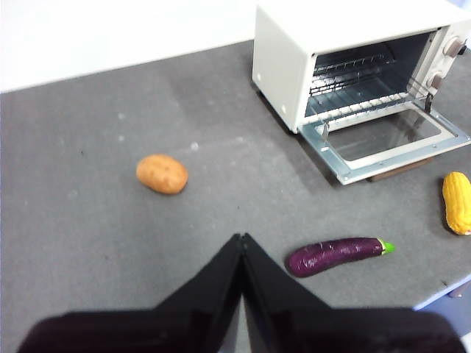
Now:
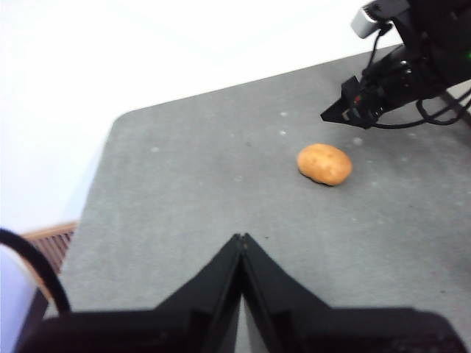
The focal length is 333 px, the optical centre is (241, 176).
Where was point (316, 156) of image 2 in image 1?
[153, 168]
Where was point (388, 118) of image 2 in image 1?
[220, 124]
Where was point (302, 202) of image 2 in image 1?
[142, 214]
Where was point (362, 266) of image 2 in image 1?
hidden
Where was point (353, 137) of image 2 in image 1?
[190, 143]
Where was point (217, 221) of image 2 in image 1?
[49, 247]
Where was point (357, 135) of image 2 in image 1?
[194, 140]
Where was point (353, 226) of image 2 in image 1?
[191, 233]
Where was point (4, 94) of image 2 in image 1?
out of view
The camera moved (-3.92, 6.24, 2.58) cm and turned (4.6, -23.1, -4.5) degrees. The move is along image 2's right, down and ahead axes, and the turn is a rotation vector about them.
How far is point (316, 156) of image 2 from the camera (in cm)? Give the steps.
Match in image 1: (153, 168)
Lens distortion: small
Without the rotation = (153, 168) rotated by (-4.6, 23.1, 4.5) degrees = (289, 194)
Disparity in y = 194 − 156 = 38 px
Pixels from centre = 194 − 176 = 18 px
Depth = (focal length × move down − pixels from centre × move ahead) / disparity = (333 × 6.24 − 18 × 2.58) / 38 = (2077.92 − 46.44) / 38 = 2031.48 / 38 = 53.5 cm
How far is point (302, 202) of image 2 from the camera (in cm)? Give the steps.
Match in image 1: (142, 214)
Lens distortion: small
Without the rotation = (142, 214) rotated by (-4.6, 23.1, 4.5) degrees = (275, 237)
Disparity in y = 237 − 202 = 35 px
Pixels from centre = 237 − 176 = 61 px
Depth = (focal length × move down − pixels from centre × move ahead) / disparity = (333 × 6.24 − 61 × 2.58) / 35 = (2077.92 − 157.38) / 35 = 1920.54 / 35 = 54.9 cm
